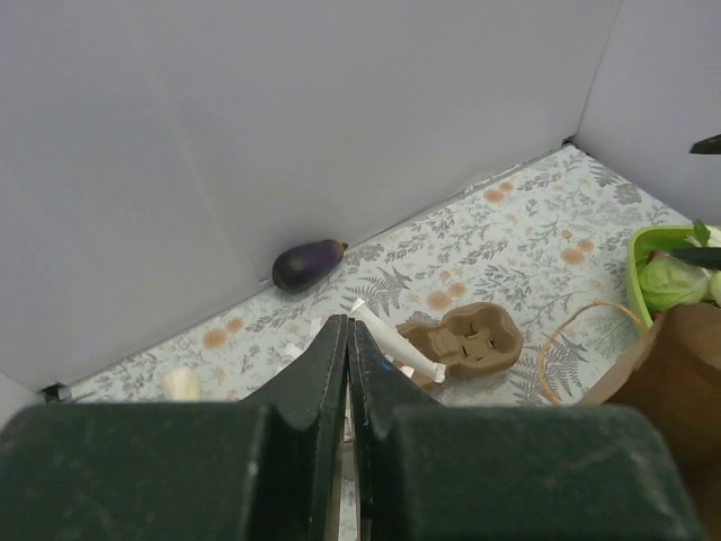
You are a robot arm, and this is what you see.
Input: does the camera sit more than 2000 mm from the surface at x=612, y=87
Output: no
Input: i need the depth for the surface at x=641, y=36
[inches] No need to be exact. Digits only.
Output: 32
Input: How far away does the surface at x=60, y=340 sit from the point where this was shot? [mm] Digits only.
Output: 676
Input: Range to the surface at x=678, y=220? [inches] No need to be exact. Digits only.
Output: 33
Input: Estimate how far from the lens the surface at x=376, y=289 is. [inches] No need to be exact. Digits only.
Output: 31
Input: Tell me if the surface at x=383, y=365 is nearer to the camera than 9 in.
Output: yes
